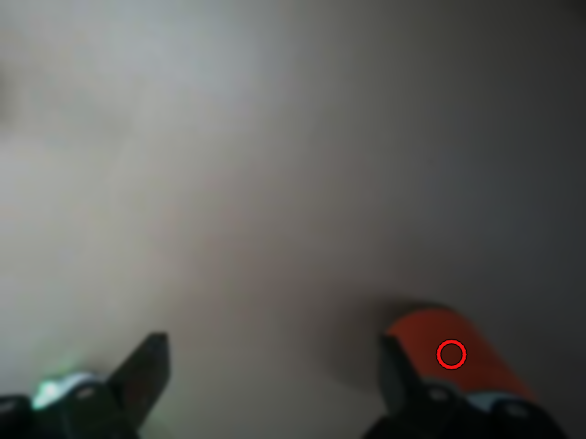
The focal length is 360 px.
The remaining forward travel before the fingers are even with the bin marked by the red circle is 30.1 cm.
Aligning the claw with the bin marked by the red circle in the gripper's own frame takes 21.3 cm right and 16.2 cm down.
